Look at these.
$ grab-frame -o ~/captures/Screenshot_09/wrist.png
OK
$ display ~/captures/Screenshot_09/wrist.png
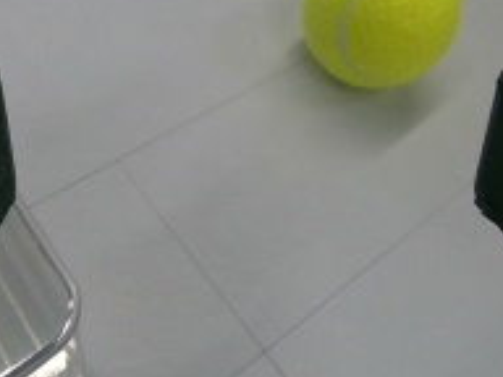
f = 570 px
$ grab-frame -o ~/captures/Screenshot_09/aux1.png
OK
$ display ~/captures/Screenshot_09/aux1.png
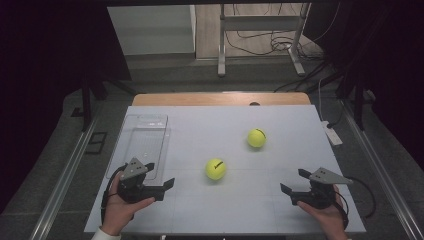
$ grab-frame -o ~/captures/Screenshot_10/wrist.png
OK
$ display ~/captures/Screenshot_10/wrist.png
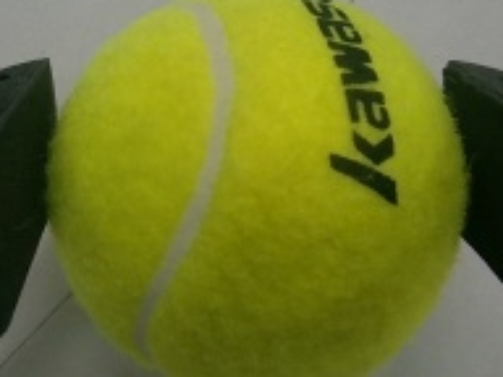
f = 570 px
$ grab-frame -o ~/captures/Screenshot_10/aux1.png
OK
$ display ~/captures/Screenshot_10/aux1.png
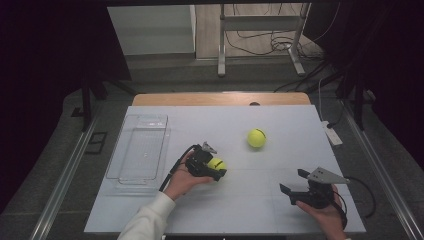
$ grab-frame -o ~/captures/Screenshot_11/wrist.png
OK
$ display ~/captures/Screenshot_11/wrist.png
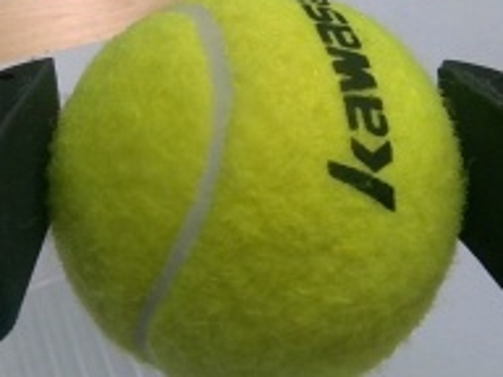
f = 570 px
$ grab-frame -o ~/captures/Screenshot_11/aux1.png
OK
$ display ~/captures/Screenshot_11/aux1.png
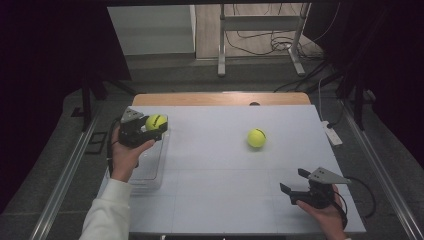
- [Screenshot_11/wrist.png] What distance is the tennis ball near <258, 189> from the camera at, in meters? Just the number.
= 0.060
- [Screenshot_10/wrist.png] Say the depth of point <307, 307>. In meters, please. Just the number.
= 0.067
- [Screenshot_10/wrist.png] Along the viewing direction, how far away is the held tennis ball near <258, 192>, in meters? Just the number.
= 0.062
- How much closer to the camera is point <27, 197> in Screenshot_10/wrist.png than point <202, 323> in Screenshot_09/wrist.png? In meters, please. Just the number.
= 0.112
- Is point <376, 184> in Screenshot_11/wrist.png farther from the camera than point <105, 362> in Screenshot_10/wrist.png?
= No.
